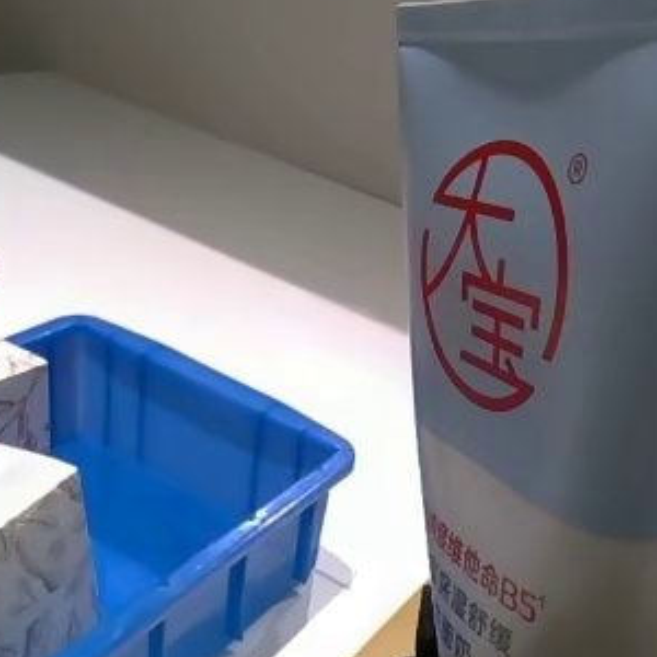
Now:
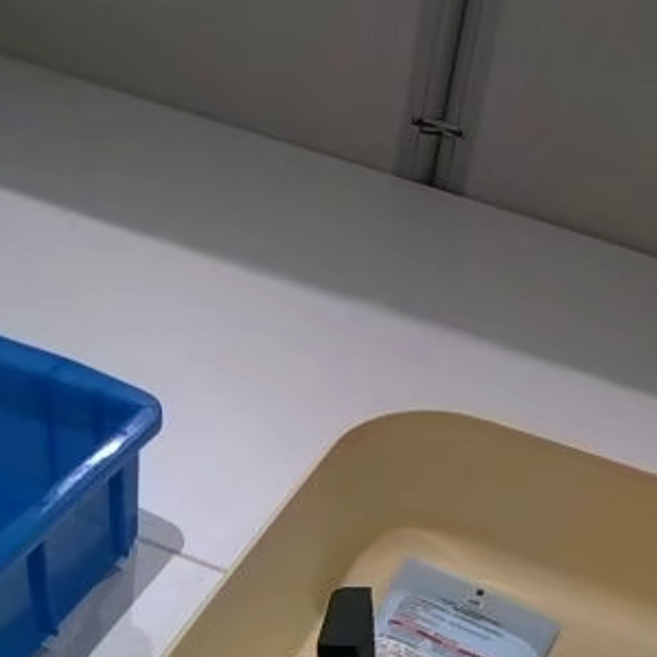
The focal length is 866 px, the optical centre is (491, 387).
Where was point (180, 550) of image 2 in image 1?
[348, 586]
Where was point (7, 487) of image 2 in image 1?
[213, 508]
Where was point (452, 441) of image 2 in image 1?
hidden
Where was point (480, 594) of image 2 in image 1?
out of view
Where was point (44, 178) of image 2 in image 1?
[264, 249]
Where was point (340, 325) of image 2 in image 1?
hidden
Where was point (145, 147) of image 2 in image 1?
[350, 229]
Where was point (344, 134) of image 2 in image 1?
hidden
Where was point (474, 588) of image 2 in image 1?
out of view
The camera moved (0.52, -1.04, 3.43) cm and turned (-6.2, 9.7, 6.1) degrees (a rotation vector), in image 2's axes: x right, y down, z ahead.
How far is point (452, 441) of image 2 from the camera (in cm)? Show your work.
Same point in image 1: hidden, so can't triangulate
Estimated depth ~ 37.6 cm
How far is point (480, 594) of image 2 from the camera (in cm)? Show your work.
Same point in image 1: out of view, so can't triangulate
Estimated depth ~ 39.0 cm
